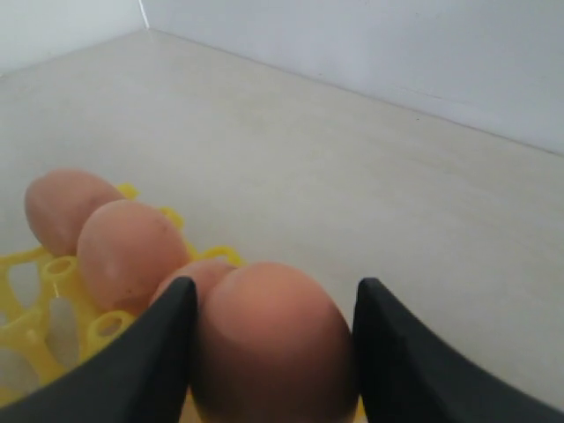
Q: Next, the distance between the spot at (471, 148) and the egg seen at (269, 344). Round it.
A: That's roughly 0.26 meters.
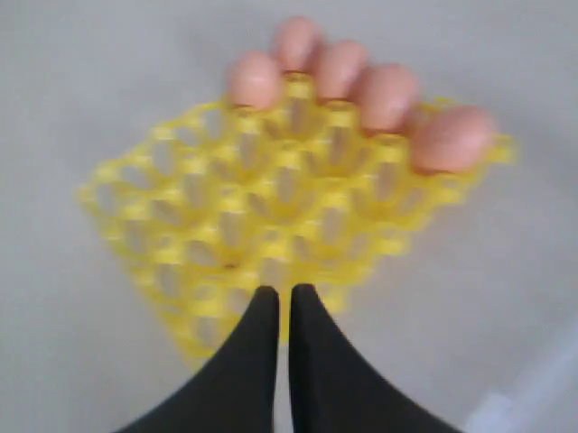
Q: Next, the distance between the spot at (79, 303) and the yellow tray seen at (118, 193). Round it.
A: That's roughly 0.09 meters.
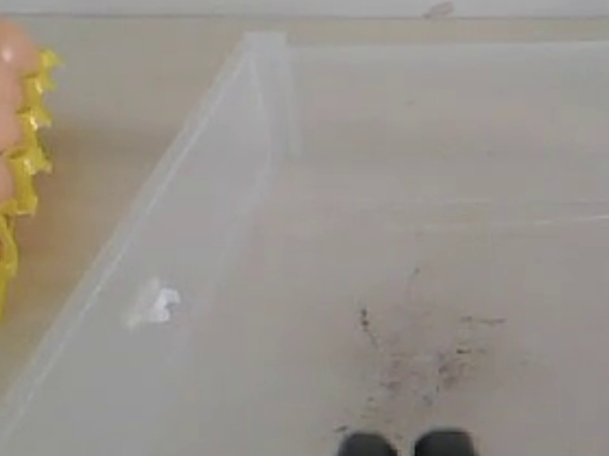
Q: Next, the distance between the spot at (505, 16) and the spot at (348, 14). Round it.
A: That's roughly 0.11 meters.
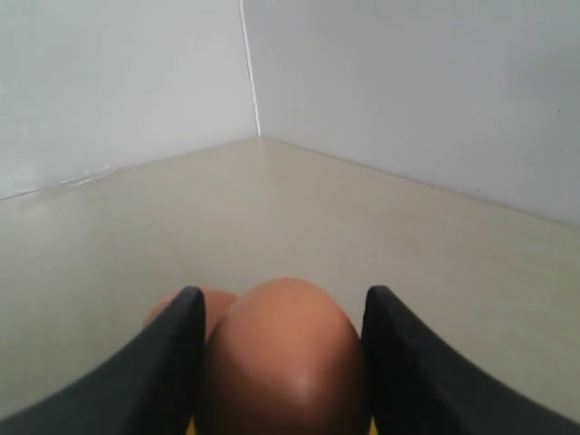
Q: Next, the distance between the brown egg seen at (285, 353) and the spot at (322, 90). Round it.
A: That's roughly 0.46 meters.
